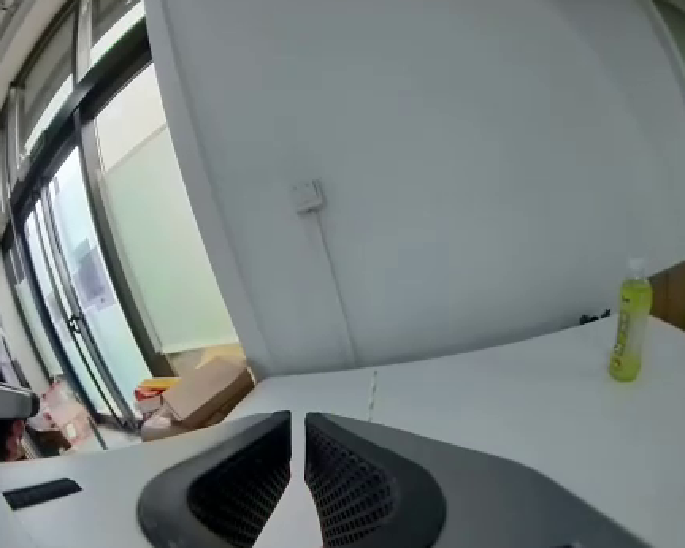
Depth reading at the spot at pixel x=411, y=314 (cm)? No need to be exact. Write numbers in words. Seventy centimetres
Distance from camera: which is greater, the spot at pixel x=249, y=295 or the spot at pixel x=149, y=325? The spot at pixel x=149, y=325
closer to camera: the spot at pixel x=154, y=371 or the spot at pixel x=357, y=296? The spot at pixel x=357, y=296
